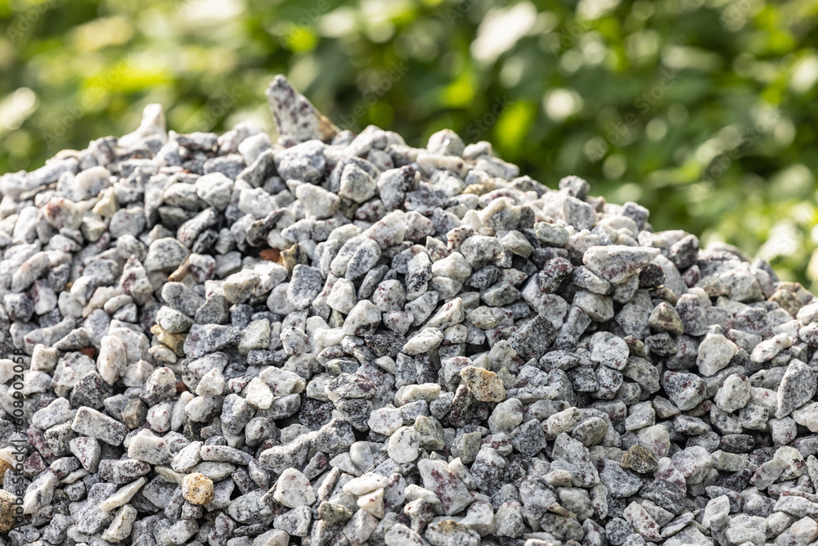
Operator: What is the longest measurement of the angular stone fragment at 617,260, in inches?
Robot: 1.2 inches
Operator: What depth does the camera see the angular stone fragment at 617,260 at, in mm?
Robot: 491 millimetres
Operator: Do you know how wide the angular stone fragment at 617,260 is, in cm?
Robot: 1.5 centimetres
